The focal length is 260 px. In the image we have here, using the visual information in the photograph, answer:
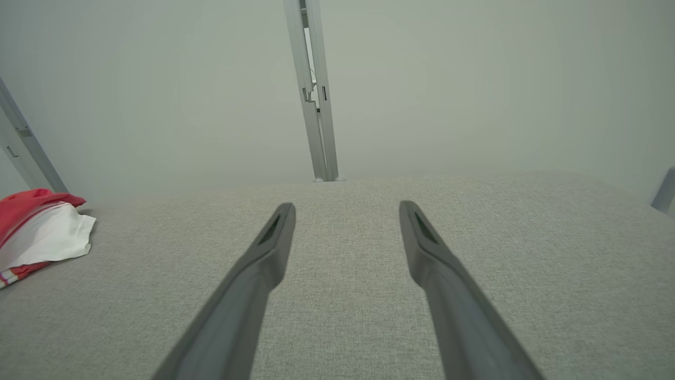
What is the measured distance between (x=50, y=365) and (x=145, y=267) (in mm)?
117

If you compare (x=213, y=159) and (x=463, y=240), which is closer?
(x=463, y=240)

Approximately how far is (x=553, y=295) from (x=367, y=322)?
0.17 meters

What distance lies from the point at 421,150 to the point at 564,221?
1.434 ft

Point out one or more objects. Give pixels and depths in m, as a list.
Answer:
- grey post (316, 105): 0.701 m

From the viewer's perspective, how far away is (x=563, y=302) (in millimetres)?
217

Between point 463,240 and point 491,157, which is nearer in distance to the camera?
point 463,240

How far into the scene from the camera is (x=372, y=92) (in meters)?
0.67

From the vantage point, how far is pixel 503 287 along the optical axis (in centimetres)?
23.5

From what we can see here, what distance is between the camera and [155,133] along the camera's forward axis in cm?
79.1

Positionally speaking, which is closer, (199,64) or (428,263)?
(428,263)

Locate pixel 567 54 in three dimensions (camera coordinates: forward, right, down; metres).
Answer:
(0.573, 0.529, -0.308)

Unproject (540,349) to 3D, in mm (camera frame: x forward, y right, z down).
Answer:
(188, 152, 120)

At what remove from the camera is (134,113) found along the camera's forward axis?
76.8 centimetres

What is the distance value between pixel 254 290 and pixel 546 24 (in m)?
0.79

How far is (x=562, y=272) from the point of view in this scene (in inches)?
9.58

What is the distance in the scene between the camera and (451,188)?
404 millimetres

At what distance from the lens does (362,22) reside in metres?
0.60
